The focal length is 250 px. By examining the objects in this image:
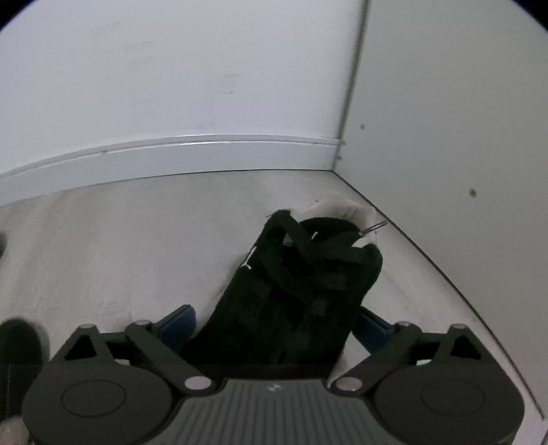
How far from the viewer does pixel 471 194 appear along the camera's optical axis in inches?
10.48

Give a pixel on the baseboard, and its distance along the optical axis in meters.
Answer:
(178, 150), 0.390 meters

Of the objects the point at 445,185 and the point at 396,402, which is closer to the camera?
the point at 396,402

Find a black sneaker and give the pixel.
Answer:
(294,287)

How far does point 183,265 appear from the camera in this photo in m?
0.260

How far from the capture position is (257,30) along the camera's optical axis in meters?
0.309

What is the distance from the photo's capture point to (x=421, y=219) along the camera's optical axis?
35.3cm

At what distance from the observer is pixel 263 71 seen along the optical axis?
0.363 meters

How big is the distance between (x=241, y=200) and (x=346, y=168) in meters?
0.248

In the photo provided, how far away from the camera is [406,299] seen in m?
0.272

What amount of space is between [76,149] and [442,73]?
0.591m

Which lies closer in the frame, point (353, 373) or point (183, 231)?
point (353, 373)

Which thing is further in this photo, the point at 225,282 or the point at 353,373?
the point at 225,282

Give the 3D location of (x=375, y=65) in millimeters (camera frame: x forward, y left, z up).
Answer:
(357, -180, 328)

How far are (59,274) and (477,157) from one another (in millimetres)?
532

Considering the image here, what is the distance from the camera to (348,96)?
44.6 cm

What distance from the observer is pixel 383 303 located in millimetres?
263

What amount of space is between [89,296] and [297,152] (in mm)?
429

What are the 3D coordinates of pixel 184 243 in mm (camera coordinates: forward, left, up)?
(287, 109, 2)
